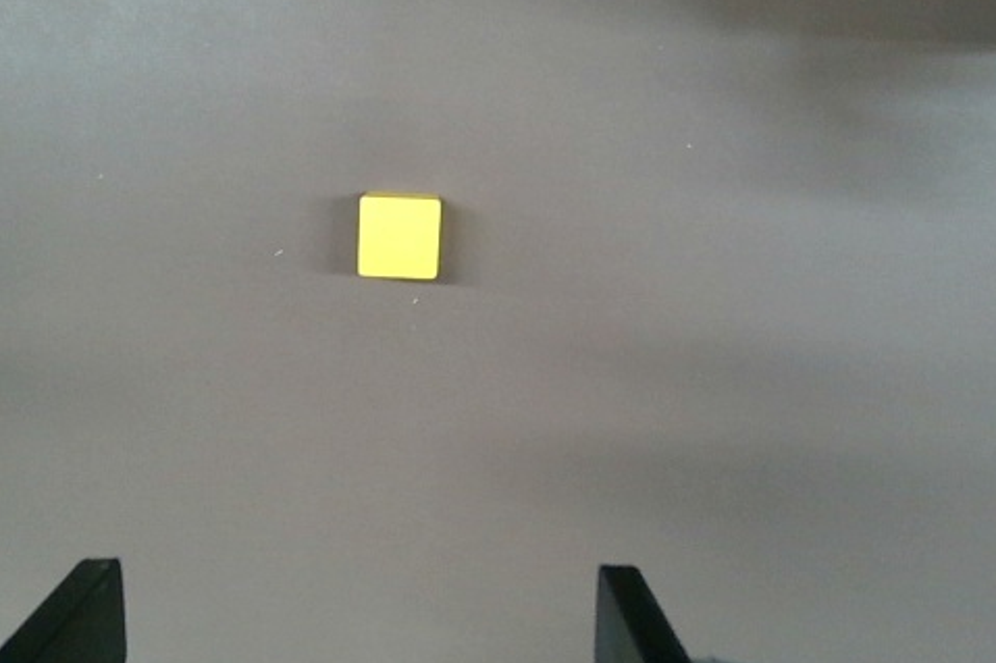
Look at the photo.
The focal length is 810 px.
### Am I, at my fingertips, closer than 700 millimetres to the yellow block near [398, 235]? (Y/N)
Y.

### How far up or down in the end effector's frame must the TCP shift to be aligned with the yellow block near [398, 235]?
Up 55 millimetres.

